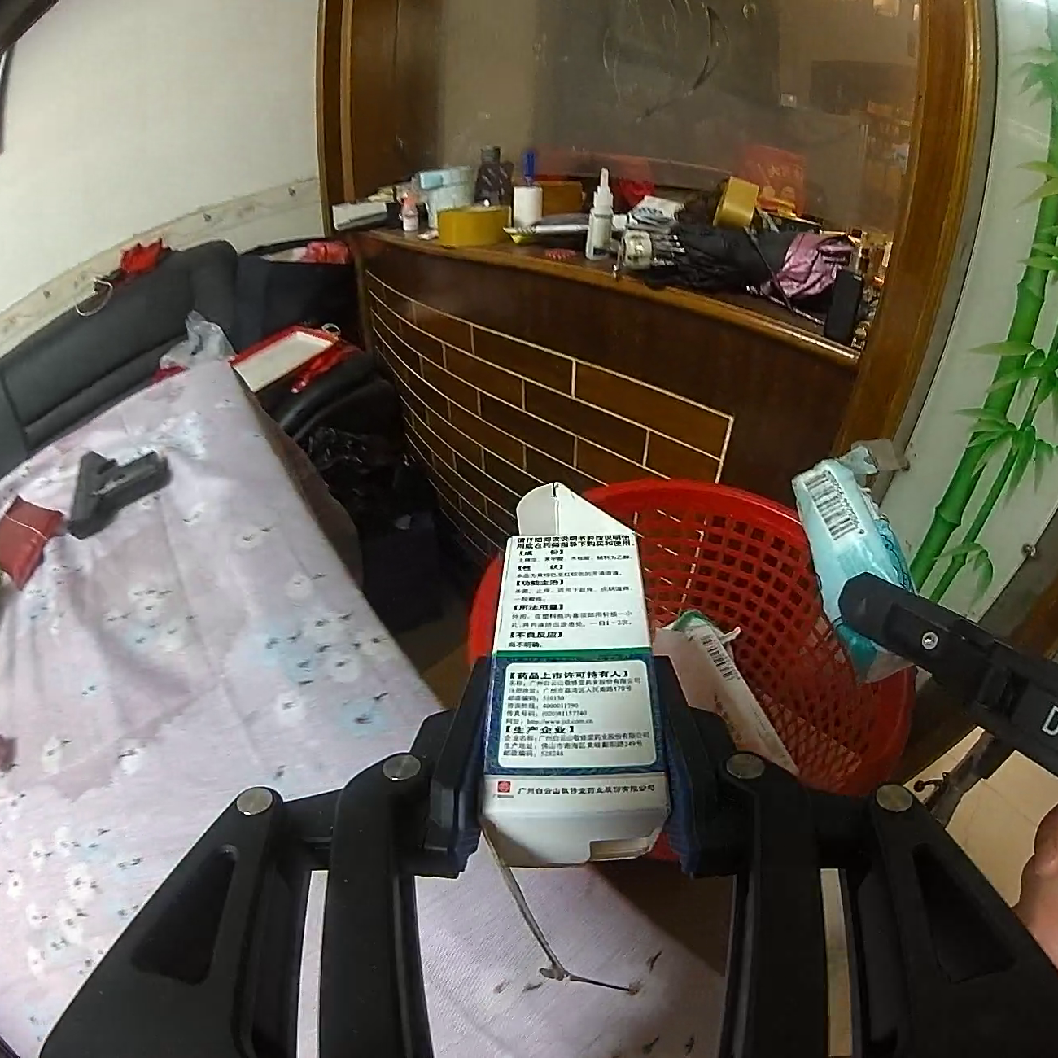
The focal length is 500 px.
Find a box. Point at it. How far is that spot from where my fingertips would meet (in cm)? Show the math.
Where the fingertips would meet: pixel (573, 672), depth ≈ 13.1 cm
Box: pixel (574, 773), depth ≈ 8.0 cm
Forward = object depth − fingertip depth = 8.0 − 13.1 = -5.1 cm
Right of the fingertips ≈ 0.0 cm
Down from the fingertips ≈ 0.5 cm
Total distance = √(forward² + right² + down²) = √((-5.1)² + 0.0² + 0.5²) = 5.1 cm
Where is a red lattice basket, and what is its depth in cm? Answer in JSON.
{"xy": [723, 553], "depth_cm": 29.9}
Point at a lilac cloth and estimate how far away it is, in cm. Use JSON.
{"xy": [190, 655], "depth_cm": 21.8}
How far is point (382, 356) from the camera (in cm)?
104.7
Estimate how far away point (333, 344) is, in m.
0.966
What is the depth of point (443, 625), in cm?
109.1
